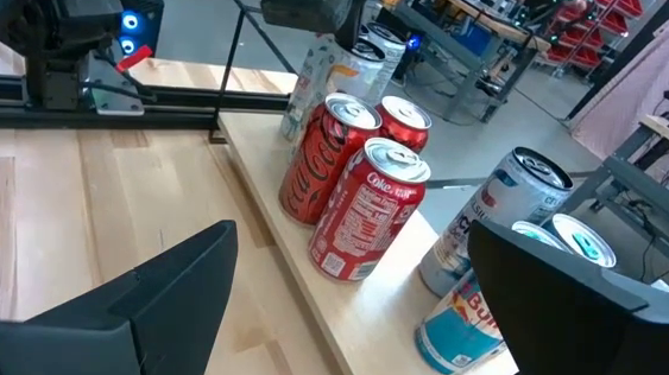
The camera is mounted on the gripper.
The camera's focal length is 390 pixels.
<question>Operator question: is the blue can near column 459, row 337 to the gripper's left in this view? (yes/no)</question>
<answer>no</answer>
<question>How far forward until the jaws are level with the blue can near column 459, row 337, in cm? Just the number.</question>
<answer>13.4</answer>
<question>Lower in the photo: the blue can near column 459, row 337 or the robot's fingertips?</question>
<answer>the blue can near column 459, row 337</answer>
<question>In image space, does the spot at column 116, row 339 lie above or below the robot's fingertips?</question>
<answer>below</answer>
